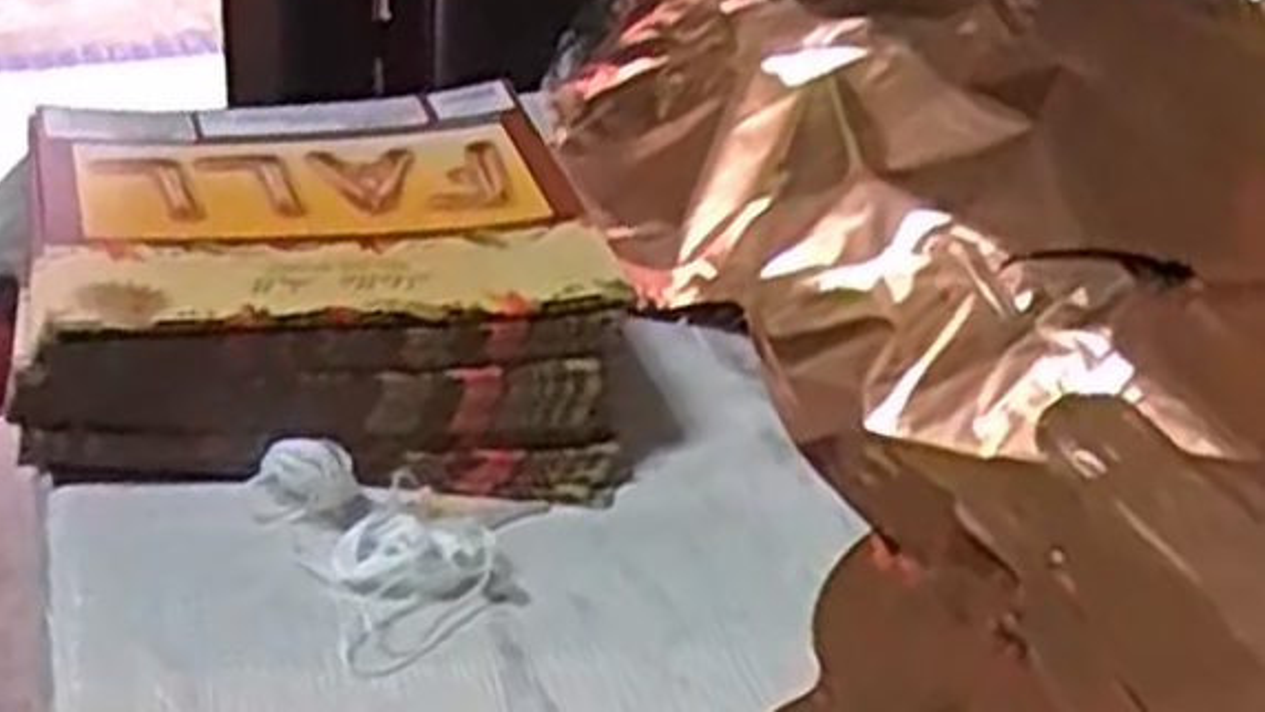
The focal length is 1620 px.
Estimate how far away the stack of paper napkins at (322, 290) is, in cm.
61.2
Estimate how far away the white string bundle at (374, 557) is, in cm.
52.4
